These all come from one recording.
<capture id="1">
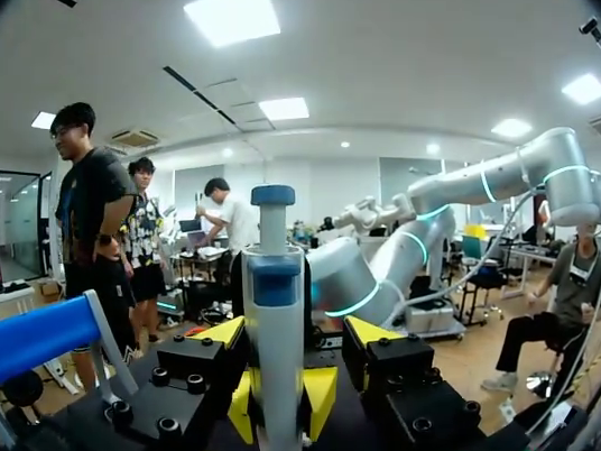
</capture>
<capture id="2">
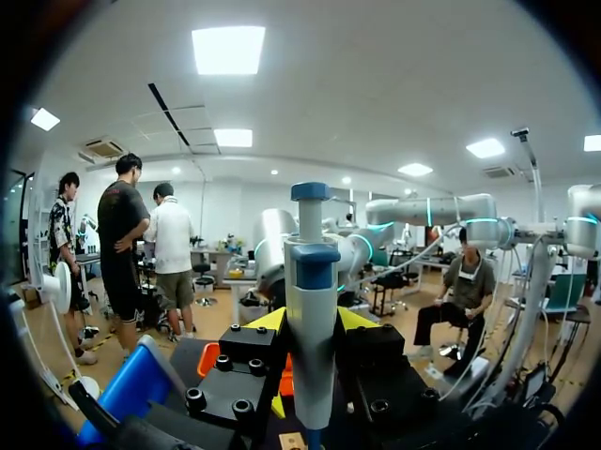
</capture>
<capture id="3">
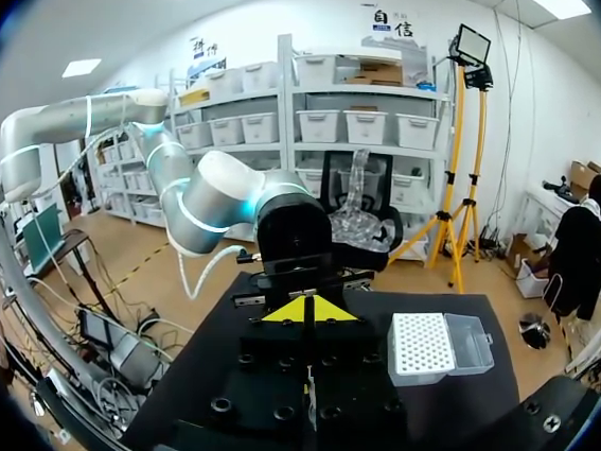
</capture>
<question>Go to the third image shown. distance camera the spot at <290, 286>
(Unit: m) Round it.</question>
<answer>approximately 0.2 m</answer>
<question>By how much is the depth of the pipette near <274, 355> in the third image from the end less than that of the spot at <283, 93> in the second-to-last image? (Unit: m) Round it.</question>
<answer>1.7 m</answer>
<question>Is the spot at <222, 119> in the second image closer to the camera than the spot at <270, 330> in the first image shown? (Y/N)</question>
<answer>N</answer>
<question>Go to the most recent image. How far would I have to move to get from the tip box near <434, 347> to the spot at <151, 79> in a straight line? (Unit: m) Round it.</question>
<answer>approximately 3.7 m</answer>
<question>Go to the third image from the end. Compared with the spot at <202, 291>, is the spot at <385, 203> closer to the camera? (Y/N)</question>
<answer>N</answer>
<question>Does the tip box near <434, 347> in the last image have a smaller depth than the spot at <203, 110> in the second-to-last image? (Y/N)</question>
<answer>Y</answer>
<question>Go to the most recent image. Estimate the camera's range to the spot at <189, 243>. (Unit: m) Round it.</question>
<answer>approximately 0.3 m</answer>
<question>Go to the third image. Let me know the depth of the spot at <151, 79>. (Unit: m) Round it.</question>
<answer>approximately 2.1 m</answer>
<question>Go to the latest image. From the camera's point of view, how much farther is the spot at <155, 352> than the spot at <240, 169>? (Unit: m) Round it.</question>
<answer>approximately 0.6 m</answer>
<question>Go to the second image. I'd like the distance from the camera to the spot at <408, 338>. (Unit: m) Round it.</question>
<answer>approximately 1.9 m</answer>
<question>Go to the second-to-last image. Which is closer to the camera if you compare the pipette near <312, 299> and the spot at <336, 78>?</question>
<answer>the pipette near <312, 299></answer>
